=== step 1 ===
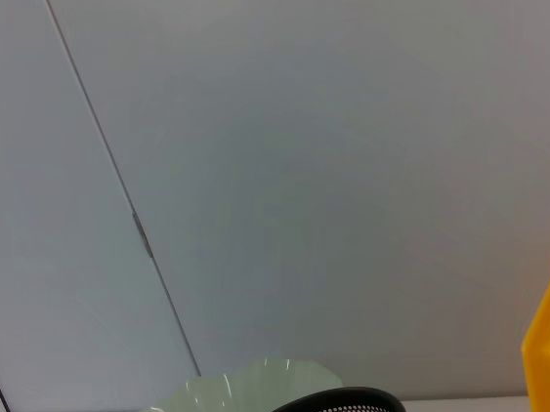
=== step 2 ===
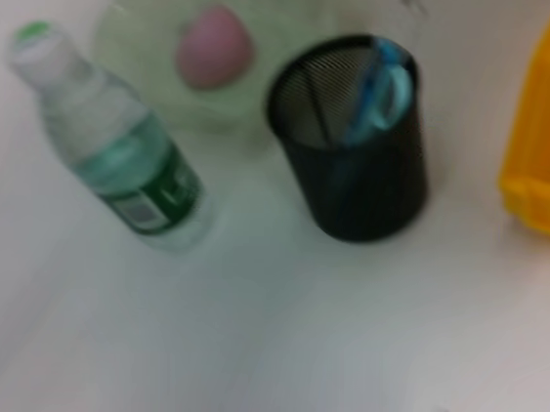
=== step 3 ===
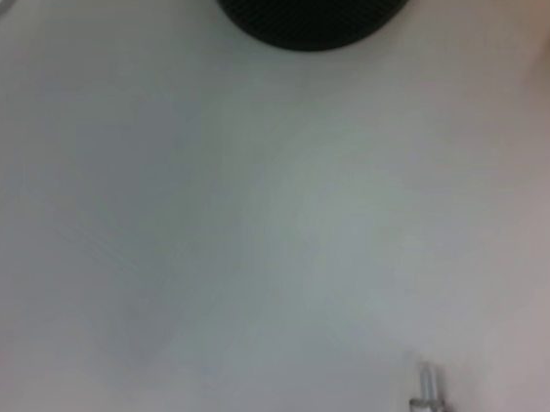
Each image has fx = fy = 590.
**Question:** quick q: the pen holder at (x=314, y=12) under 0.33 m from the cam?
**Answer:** yes

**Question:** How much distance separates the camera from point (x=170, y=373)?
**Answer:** 0.197 m

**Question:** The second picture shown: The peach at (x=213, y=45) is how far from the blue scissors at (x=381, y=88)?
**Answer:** 0.181 m

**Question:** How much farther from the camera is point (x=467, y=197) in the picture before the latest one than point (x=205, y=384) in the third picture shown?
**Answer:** 0.179 m

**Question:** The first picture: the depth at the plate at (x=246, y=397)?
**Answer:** 0.490 m

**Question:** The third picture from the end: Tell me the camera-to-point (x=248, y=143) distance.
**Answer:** 0.476 m

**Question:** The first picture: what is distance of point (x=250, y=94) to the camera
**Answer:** 0.460 m

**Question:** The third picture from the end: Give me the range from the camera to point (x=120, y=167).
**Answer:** 0.562 m

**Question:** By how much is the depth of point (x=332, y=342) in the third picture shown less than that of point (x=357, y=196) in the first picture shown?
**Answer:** 0.247 m

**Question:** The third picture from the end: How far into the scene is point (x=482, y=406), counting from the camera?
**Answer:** 0.433 m

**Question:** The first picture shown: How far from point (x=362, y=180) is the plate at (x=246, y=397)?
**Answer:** 0.206 m

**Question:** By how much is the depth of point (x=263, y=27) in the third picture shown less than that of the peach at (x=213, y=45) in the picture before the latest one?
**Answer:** 0.247 m

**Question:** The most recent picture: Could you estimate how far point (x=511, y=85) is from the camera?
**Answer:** 0.208 m

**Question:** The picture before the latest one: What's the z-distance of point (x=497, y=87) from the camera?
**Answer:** 0.415 m

